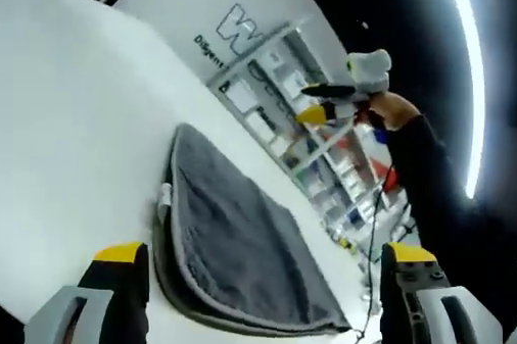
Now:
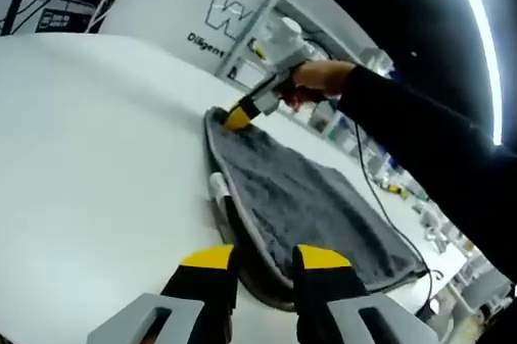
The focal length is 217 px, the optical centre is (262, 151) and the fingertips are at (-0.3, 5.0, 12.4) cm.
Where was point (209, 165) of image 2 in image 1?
[165, 175]
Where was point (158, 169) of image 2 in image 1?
[122, 166]
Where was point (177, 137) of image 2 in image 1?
[149, 139]
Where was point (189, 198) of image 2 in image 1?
[141, 201]
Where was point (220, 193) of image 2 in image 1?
[161, 202]
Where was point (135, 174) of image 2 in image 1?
[101, 164]
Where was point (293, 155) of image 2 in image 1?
[250, 186]
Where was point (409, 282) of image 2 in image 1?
[327, 333]
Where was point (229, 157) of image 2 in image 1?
[186, 172]
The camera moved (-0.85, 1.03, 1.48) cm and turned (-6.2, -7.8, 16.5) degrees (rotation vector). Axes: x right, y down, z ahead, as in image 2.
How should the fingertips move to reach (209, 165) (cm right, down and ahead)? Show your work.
Match in image 1: (165, 175)
Lens distortion: small
Corrected for the turn = (165, 175) rotated by (6.2, 7.8, -16.5) degrees = (206, 172)
Shift in y = 172 - 165 = 7 px, too small to triangulate
Estimated depth: about 21.8 cm
Right of the camera = (x - centre x) * depth / focal length = (209 - 262) * 21.8 / 217 = -5.3 cm
Down from the camera = (y - centre y) * depth / focal length = (165 - 151) * 21.8 / 217 = 1.4 cm
From the fingertips = (right, down, depth) - fingertips = (-5.3, 1.4, 21.8) - (-0.3, 5.0, 12.4) = (-5.0, -3.6, 9.4) cm
Is that point where the fingertips would close? no
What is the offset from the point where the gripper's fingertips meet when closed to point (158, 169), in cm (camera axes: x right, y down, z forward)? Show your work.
Match in image 1: (122, 166)
Lens distortion: too large to triangulate
Estimated depth: about 15.8 cm
Right of the camera: about -8.2 cm
Down from the camera: about 1.5 cm
From the fingertips = (right, down, depth) - fingertips = (-8.2, 1.5, 15.8) - (-0.3, 5.0, 12.4) = (-7.9, -3.5, 3.4) cm
Is that point where the fingertips would close? no
